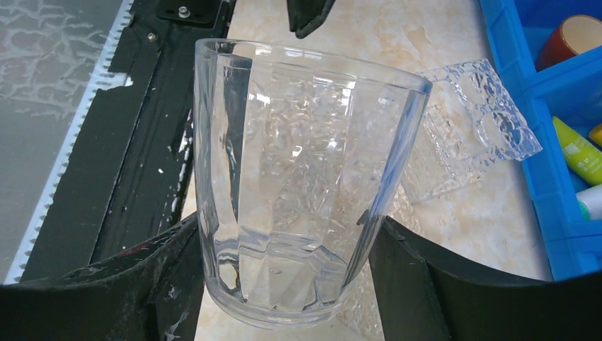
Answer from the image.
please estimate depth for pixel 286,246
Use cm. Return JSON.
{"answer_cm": 9.7}
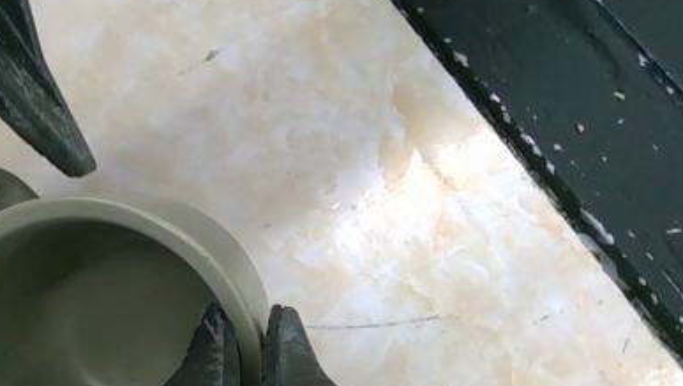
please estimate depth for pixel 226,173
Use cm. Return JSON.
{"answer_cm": 35.8}
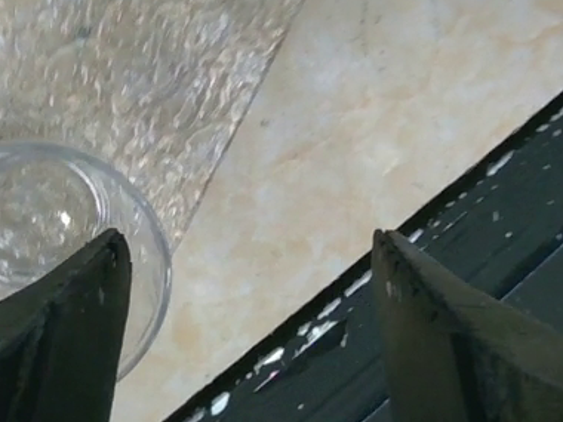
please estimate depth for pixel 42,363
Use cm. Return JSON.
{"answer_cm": 8.6}
